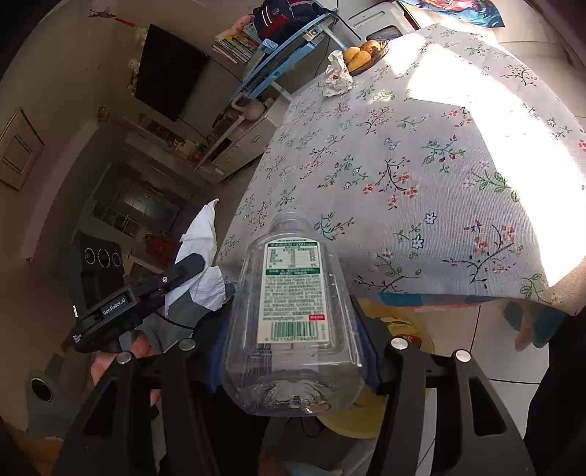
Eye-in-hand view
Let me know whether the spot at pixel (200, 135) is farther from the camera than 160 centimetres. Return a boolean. True
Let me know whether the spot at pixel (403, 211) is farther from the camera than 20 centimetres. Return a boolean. False
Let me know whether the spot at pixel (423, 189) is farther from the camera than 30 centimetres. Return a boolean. False
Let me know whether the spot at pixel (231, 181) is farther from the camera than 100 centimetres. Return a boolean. True
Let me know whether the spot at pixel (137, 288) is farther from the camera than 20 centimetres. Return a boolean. False
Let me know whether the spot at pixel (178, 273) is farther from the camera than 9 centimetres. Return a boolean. True
